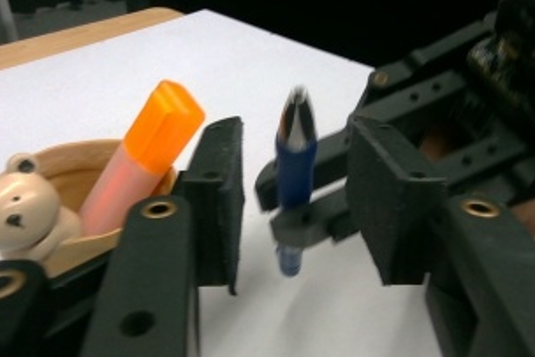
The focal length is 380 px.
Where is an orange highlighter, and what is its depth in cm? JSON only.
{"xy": [169, 118], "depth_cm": 16.2}
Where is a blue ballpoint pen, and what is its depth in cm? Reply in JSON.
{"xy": [293, 143], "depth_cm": 11.3}
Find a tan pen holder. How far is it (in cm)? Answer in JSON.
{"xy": [73, 162], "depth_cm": 19.2}
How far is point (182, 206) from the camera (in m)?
0.074
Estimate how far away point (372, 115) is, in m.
0.151
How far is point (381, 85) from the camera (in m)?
0.153
